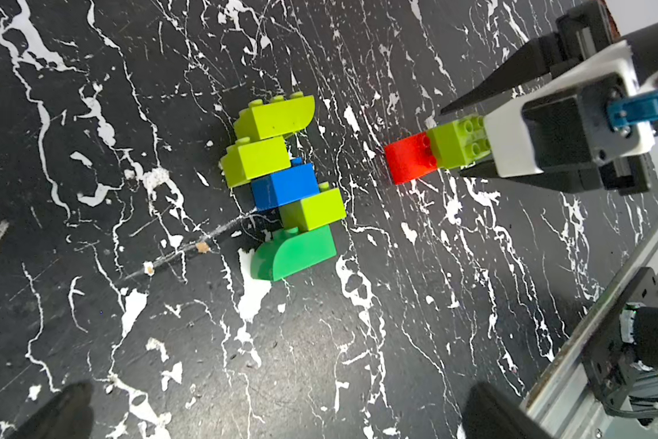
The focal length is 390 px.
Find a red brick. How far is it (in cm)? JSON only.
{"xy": [407, 156], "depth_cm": 30.3}
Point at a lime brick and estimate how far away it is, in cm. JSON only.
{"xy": [456, 141], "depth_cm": 27.6}
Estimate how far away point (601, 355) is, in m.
0.407
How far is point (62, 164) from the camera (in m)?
0.206
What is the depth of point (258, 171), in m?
0.224
